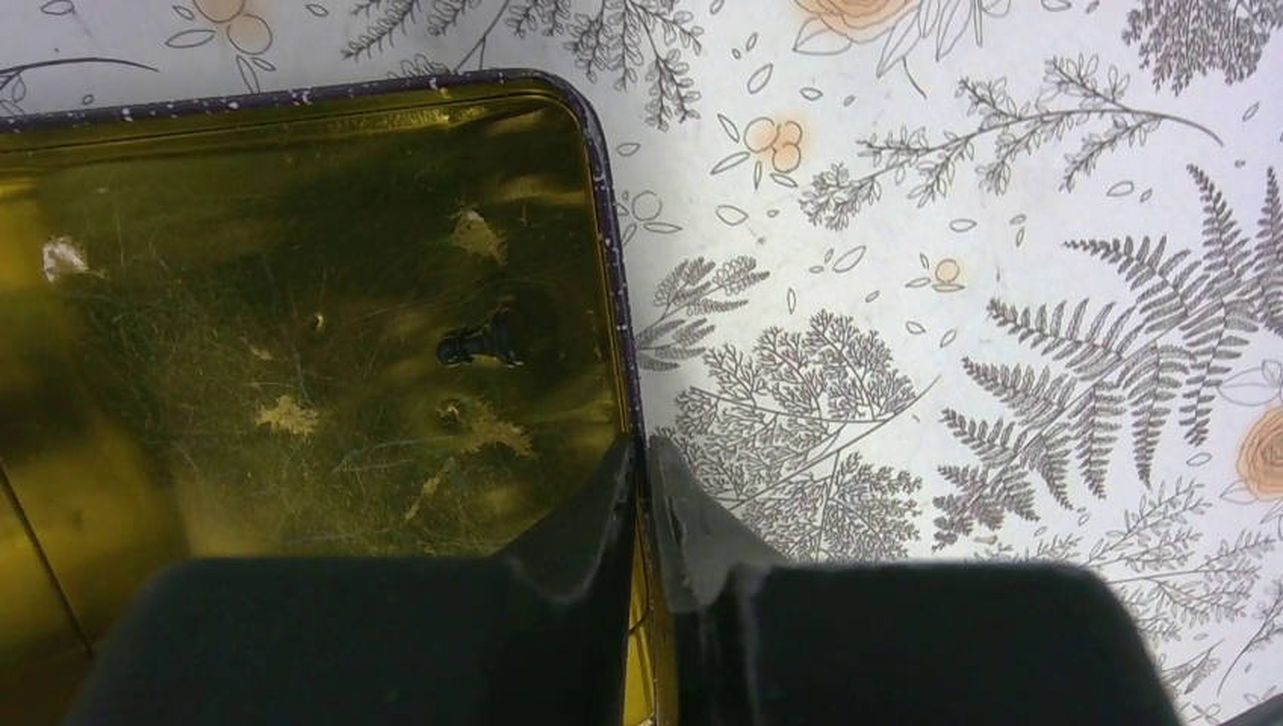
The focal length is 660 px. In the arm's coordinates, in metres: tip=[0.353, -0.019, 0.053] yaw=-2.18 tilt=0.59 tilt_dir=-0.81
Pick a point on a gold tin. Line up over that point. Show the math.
Gold tin: at (265, 241)
Where the gripper would land: (628, 395)
Error right in the image ≈ -0.090 m
Error up in the image ≈ 0.046 m
Image right, in the arm's axes = (cos(yaw), sin(yaw)) = (cos(-2.18), sin(-2.18)) = (-0.572, -0.820)
Image up, in the arm's axes = (-sin(yaw), cos(yaw)) = (0.820, -0.572)
Move = error right × image right + error up × image up = -0.090 × (-0.572, -0.820) + 0.046 × (0.820, -0.572) = (0.089, 0.047) m
New position = tip + move = (0.353, -0.019) + (0.089, 0.047) = (0.442, 0.028) m
Length of the move = √(0.089² + 0.047²) = 0.101 m
Already lined up (within 0.02 m)? 0.101 ≥ 0.02, so no
